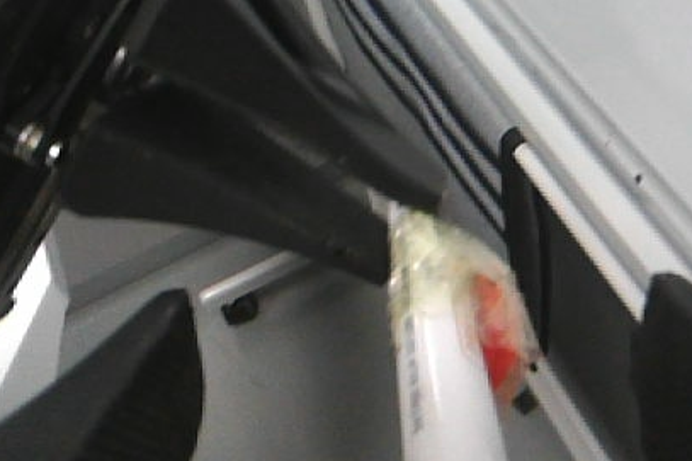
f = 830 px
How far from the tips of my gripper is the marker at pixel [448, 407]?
0.9 cm

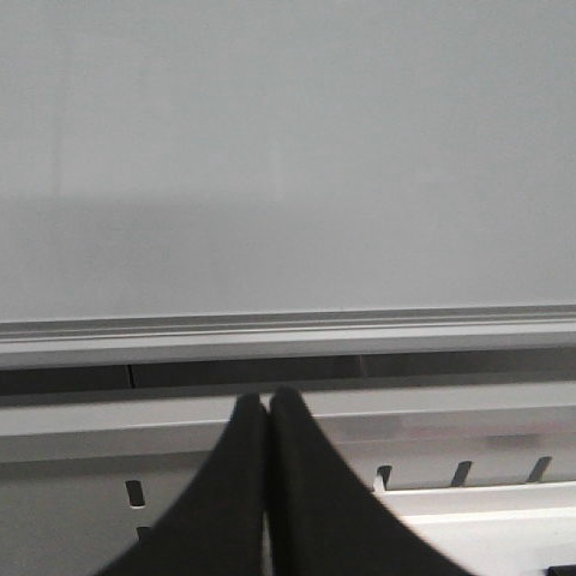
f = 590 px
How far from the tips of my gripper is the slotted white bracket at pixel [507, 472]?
24.1 cm

